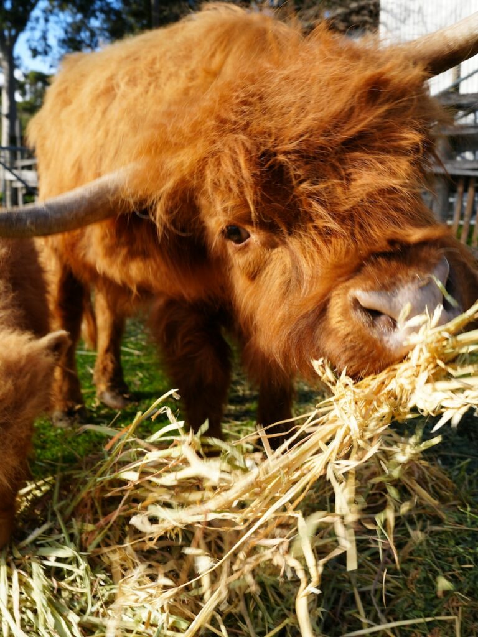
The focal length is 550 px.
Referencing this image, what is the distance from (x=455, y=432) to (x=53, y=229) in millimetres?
2781

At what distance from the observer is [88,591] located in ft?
6.72

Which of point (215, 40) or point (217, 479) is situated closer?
point (217, 479)

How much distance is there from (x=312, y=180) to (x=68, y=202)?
3.56ft

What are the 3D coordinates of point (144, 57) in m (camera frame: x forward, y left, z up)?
(3.36, 0.57, 1.59)

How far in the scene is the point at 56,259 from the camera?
4.20 meters

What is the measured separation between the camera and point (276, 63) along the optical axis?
2342 mm

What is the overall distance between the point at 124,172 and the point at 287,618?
6.45ft

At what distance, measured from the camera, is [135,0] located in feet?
53.0

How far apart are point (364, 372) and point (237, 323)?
1.16 m

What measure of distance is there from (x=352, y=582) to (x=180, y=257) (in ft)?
5.47

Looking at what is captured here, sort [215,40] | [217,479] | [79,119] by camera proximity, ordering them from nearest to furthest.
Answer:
[217,479] < [215,40] < [79,119]

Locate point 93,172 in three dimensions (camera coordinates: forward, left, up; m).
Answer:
(3.12, 0.83, 0.83)

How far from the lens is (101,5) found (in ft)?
54.4

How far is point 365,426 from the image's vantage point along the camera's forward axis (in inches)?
73.4

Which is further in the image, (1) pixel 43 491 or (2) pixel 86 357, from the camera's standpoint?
(2) pixel 86 357

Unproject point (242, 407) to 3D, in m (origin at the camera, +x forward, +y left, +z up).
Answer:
(4.57, -0.03, -0.74)

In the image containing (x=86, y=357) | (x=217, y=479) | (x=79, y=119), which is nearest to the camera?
(x=217, y=479)

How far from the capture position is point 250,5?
390 centimetres

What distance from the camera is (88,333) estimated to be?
5188 millimetres

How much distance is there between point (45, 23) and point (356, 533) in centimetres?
1933

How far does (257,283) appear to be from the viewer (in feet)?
7.88

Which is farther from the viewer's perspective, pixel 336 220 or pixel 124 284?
pixel 124 284
